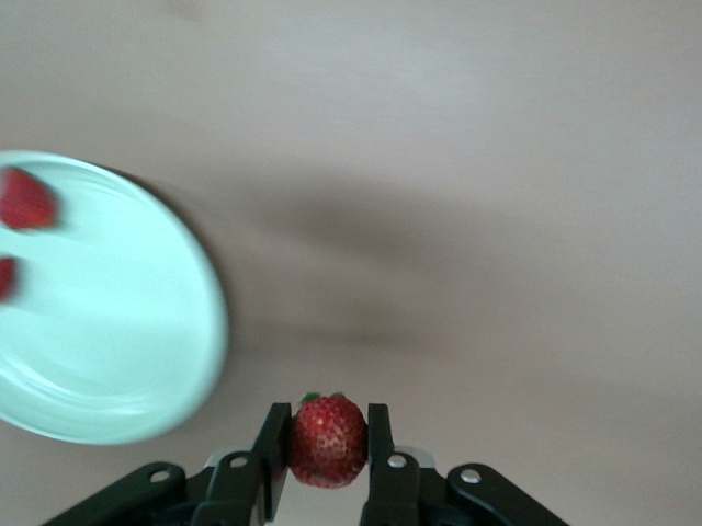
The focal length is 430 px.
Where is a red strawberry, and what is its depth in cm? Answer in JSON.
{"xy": [327, 439], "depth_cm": 13.9}
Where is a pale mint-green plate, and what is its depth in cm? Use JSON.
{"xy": [121, 330], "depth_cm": 29.4}
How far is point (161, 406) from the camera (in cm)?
29.8
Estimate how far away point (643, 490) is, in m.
0.324
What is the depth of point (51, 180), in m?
0.259
